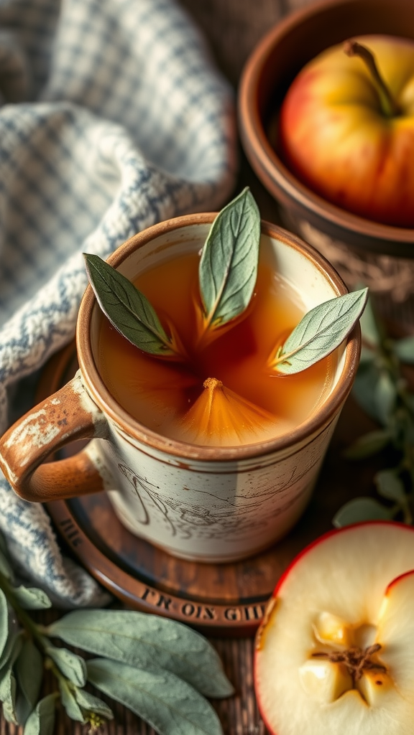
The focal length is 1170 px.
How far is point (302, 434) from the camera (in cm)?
34.0
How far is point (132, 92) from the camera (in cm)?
51.6
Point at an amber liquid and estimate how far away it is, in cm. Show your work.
Location: (214, 357)
Endpoints: (99, 348), (333, 364)
Size in pixels = √((333 − 99)² + (364 − 348)²) = 235 px
Physical size ≈ 7.6 cm
Depth = focal length × physical size / size in pixels = 1170 × 7.6 / 235 = 37.8 cm
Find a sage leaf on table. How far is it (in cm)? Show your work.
Location: (146, 645)
Endpoints: (57, 620), (231, 683)
Size in pixels = √((231 − 57)² + (683 − 620)²) = 185 px
Physical size ≈ 6.3 cm
Depth = focal length × physical size / size in pixels = 1170 × 6.3 / 185 = 39.8 cm
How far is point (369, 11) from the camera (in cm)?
49.8
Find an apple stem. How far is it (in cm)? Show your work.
Location: (376, 75)
Endpoints: (352, 39), (397, 115)
Size in pixels = √((397 − 352)² + (115 − 39)²) = 88 px
Physical size ≈ 3.4 cm
Depth = focal length × physical size / size in pixels = 1170 × 3.4 / 88 = 45.2 cm
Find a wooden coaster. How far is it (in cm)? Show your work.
Location: (170, 573)
Endpoints: (49, 509), (281, 573)
Size in pixels = √((281 − 49)² + (573 − 509)²) = 241 px
Physical size ≈ 8.6 cm
Depth = focal length × physical size / size in pixels = 1170 × 8.6 / 241 = 41.8 cm
